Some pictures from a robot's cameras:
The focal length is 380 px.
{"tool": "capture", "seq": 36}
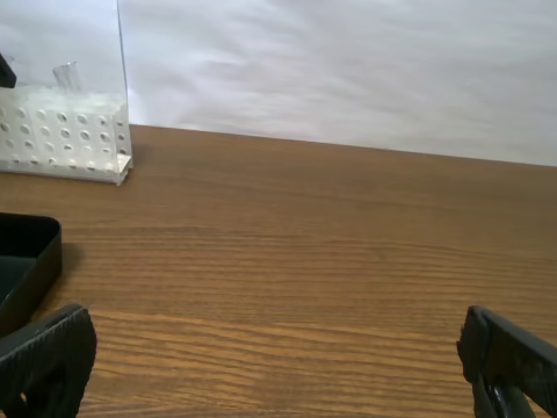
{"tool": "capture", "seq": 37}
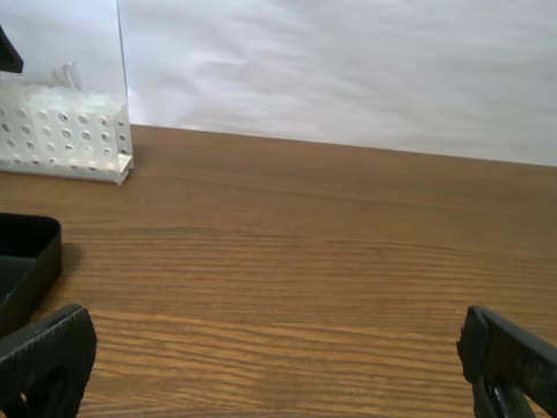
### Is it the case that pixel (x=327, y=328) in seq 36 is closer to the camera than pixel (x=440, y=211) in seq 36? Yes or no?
Yes.

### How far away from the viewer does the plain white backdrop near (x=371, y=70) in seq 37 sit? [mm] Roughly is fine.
~565 millimeters.

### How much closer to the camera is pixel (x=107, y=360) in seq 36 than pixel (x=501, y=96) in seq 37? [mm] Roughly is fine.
315 millimeters.

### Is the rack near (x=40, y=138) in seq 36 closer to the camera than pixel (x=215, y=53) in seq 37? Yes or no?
Yes.

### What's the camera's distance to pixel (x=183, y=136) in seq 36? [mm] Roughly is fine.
~592 millimeters.

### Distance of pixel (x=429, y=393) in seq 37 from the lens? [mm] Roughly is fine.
~272 millimeters.

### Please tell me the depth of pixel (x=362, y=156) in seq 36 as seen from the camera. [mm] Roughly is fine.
~606 millimeters.

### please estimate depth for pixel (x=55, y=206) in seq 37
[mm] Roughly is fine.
~409 millimeters.

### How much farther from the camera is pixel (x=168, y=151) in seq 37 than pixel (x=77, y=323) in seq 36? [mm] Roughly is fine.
454 millimeters.

